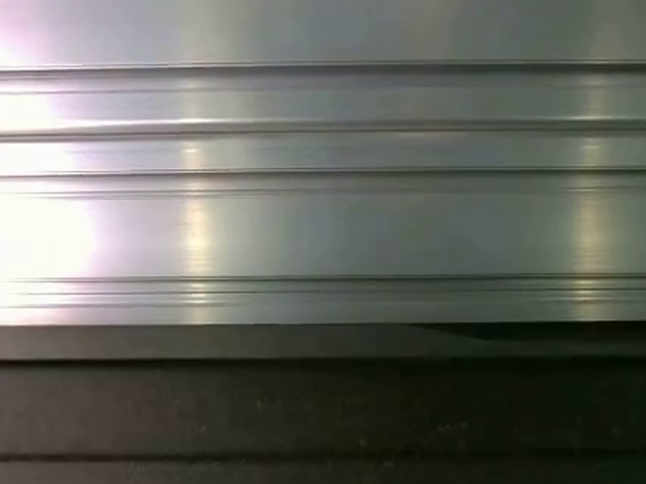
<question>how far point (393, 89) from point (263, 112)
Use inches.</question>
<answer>1.9 inches</answer>
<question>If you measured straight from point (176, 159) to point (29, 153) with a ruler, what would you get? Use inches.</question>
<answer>2.1 inches</answer>
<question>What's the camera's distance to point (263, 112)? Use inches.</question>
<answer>8.8 inches</answer>
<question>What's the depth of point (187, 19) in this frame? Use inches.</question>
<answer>8.9 inches</answer>
